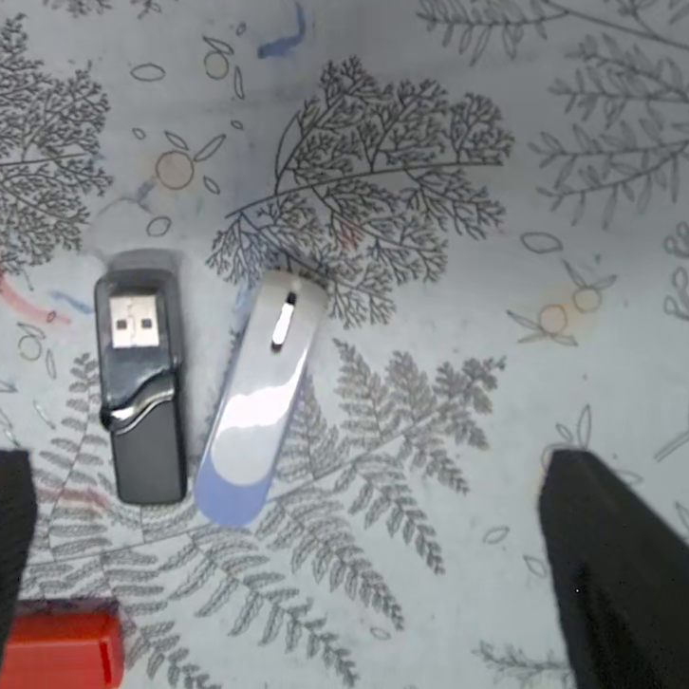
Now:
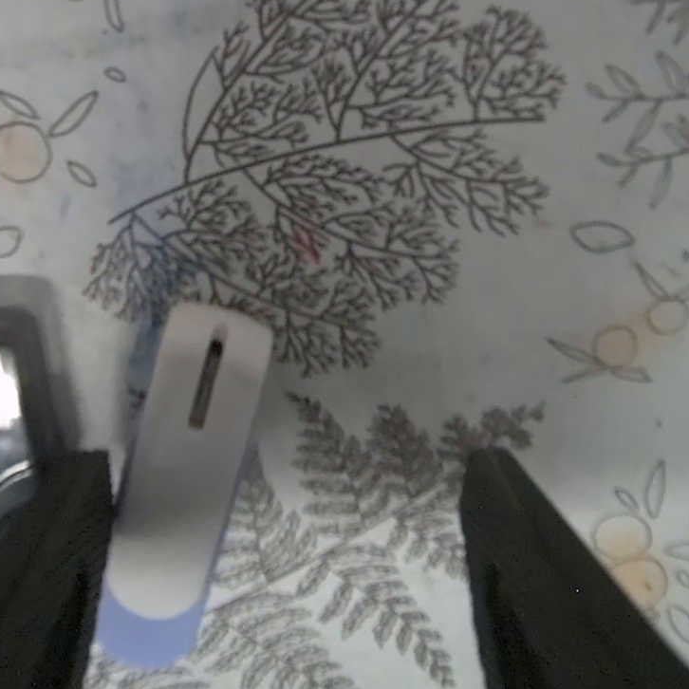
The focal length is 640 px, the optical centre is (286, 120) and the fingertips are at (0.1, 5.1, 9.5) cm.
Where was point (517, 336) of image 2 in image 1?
[486, 308]
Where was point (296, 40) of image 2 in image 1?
[348, 108]
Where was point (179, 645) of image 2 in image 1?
[253, 512]
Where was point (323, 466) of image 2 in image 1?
[355, 394]
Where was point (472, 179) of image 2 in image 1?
[456, 200]
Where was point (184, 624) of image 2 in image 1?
[258, 491]
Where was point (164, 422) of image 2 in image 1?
[254, 347]
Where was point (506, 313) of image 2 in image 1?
[478, 291]
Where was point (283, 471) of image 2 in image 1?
[328, 396]
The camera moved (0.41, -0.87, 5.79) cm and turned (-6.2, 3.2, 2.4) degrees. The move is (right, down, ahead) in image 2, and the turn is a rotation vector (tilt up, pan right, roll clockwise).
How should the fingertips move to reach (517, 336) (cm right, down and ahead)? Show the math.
Same point in image 1: (486, 308)
Lens distortion: small
With the camera's turn undone = (486, 308) rotated by (6.2, -3.2, -2.4) degrees = (449, 225)
Parallax in y = 225 - 336 = -111 px
Pixels from centre = 225 - 120 = 105 px
Depth = (focal length * move down - pixels from centre * move ahead) / parallax = (640 * (-0.87) - 105 * 5.79) / (-111) = (-556.8 - 607.95) / (-111) = -1164.75 / (-111) = 10.5 cm
Right of the camera ~ 3.8 cm
Down from the camera ~ 3.3 cm
Offset = (right, down, depth) - fingertips = (3.8, 3.3, 10.5) - (0.1, 5.1, 9.5) = (3.7, -1.8, 1.0) cm
If I closed now, would that point be between the fingertips? no
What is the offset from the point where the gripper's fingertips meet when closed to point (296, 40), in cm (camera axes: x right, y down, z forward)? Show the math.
Same point in image 1: (348, 108)
Lens distortion: small
With the camera's turn undone = (348, 108) rotated by (6.2, -3.2, -2.4) degrees = (310, 37)
Parallax in x = 310 - 296 = 14 px
Pixels from centre = 310 - 286 = 24 px
Depth = (focal length * move right - pixels from centre * move ahead) / parallax = (640 * 0.41 - 24 * 5.79) / 14 = (262.4 - 138.96) / 14 = 123.44 / 14 = 8.8 cm
Right of the camera = (x - centre x) * depth / focal length = (296 - 286) * 8.8 / 640 = 0.1 cm
Down from the camera = (y - centre y) * depth / focal length = (40 - 120) * 8.8 / 640 = -1.1 cm
Offset = (right, down, depth) - fingertips = (0.1, -1.1, 8.8) - (0.1, 5.1, 9.5) = (0.0, -6.2, -0.7) cm
If I closed now, would that point be between the fingertips? no
